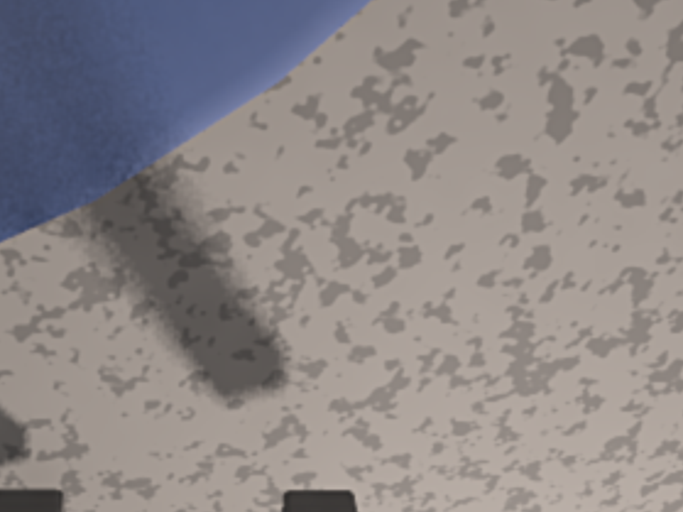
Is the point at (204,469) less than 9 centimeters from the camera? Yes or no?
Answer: no
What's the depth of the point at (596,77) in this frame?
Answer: ~11.5 centimeters
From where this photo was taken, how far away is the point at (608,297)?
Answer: ~14.1 centimeters
